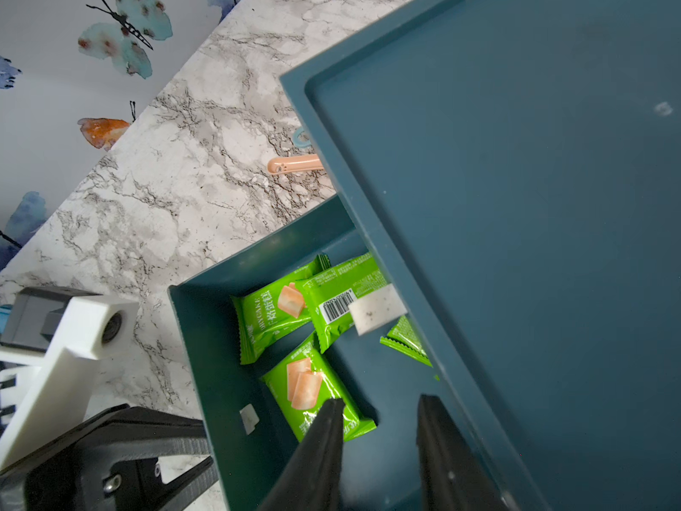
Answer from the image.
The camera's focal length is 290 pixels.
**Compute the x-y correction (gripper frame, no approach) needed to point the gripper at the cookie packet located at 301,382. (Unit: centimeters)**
Left 5.4 cm, down 8.4 cm

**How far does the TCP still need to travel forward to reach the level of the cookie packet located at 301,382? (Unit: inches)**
Approx. 3.3 in

